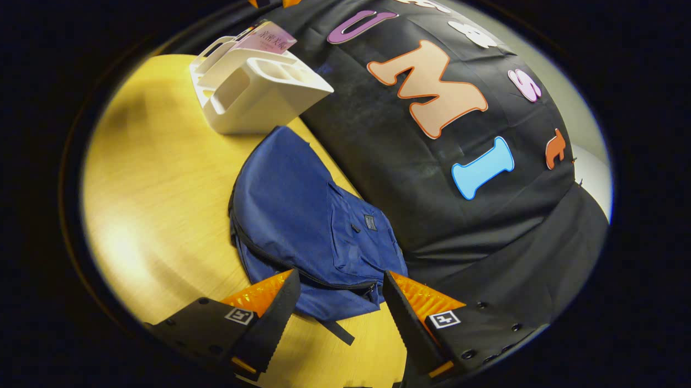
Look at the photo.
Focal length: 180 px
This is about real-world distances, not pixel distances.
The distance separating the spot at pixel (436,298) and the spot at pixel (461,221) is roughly 26.2 inches.
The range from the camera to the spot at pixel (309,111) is 23.4 inches.
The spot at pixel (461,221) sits 23.6 inches from the camera.
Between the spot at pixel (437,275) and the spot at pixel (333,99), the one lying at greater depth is the spot at pixel (437,275).
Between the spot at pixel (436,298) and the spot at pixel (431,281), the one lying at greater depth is the spot at pixel (431,281).
